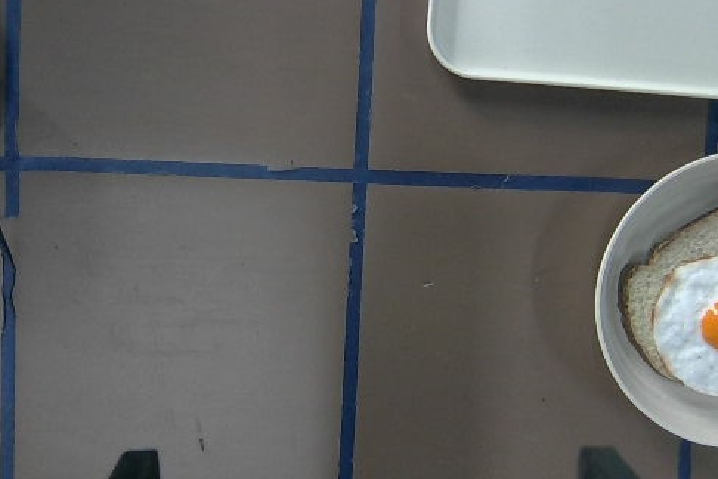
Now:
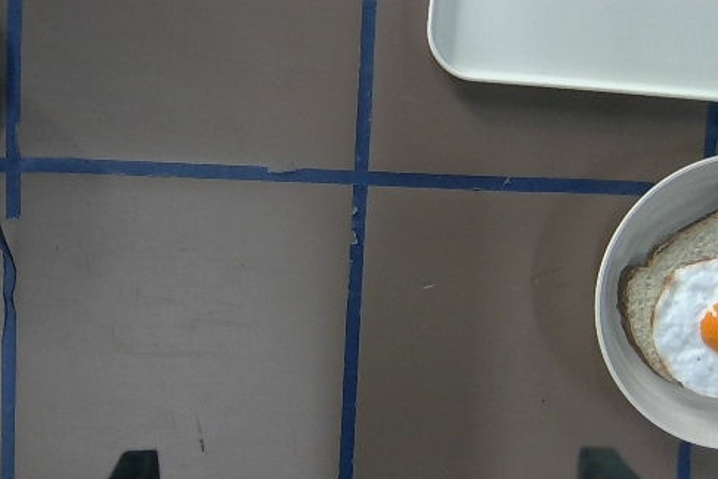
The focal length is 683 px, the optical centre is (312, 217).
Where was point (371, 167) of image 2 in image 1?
[371, 166]
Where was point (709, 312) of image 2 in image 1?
[710, 310]
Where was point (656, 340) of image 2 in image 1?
[657, 339]
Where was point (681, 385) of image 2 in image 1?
[682, 383]
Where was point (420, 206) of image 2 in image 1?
[420, 204]
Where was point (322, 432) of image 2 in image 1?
[322, 431]
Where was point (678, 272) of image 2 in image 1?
[679, 270]
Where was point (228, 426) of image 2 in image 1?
[227, 425]
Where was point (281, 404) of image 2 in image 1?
[281, 403]
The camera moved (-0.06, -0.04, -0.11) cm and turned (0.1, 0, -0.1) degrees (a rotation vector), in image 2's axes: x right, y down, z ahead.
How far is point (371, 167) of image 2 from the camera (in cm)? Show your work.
Match in image 1: (371, 166)
Lens distortion: small
With the camera's turn undone = (371, 166) rotated by (-0.1, 0, 0.1) degrees = (371, 167)
Disparity in x = 371 - 371 = 0 px, too small to triangulate
Estimated depth: about 47.6 cm
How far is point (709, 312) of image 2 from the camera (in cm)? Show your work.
Match in image 1: (710, 310)
Lens distortion: small
With the camera's turn undone = (710, 310) rotated by (-0.1, 0, 0.1) degrees = (710, 312)
Disparity in x = 710 - 709 = 1 px, too small to triangulate
Estimated depth: about 45.1 cm
